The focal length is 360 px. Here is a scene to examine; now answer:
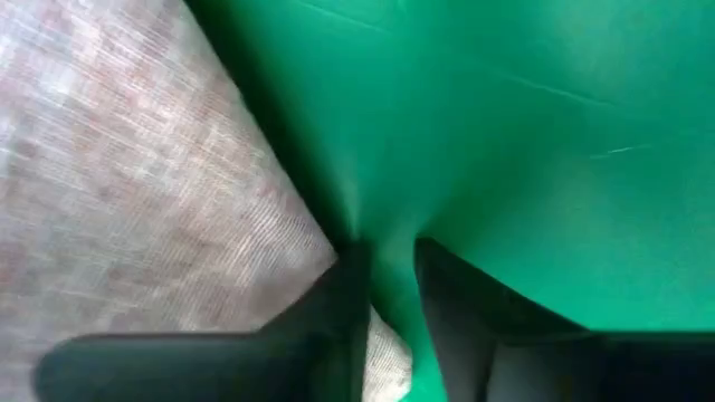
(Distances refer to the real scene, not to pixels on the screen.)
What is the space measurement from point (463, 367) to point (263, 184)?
0.064m

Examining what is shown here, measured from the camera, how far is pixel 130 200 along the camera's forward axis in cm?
9.4

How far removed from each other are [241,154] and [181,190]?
1.9cm

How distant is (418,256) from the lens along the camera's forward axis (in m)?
0.099

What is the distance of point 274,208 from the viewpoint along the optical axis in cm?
9.7

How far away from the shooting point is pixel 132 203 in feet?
0.310

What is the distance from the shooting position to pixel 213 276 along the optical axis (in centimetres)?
10.3

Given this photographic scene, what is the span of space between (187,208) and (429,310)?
0.070 m

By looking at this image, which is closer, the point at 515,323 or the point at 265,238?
the point at 515,323

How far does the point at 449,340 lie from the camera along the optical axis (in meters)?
0.082

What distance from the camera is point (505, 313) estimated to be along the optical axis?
0.064m

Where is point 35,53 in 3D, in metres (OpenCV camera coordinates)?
(-0.070, -0.032, 0.078)

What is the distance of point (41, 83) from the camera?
0.081 metres

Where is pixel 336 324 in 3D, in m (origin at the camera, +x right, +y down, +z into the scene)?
(-0.003, 0.021, 0.060)

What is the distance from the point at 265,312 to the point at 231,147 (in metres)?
0.051

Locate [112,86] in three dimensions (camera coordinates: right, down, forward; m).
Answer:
(-0.056, -0.027, 0.082)

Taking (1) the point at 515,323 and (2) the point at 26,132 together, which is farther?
(2) the point at 26,132

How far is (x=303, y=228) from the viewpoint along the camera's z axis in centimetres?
10.0
